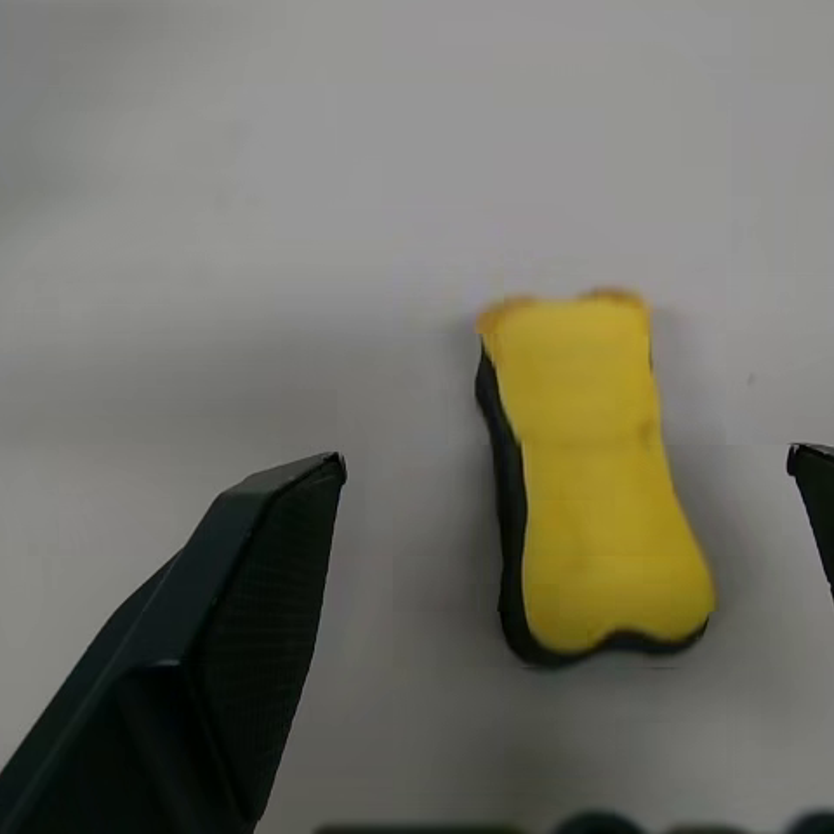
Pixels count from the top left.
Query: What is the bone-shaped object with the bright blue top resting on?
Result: Its top is yellow, not blue; it rests on a pale surface.
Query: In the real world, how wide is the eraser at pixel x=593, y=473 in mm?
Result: about 37 mm
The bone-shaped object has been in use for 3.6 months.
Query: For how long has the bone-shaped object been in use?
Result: 3.6 months
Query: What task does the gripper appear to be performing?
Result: The open gripper appears to be positioning itself to grasp the bone-shaped object.
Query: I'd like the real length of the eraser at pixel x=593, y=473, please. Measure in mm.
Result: about 75 mm
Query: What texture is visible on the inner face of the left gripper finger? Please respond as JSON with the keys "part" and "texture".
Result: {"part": "inner face of left gripper finger", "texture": "fine ridged grid"}
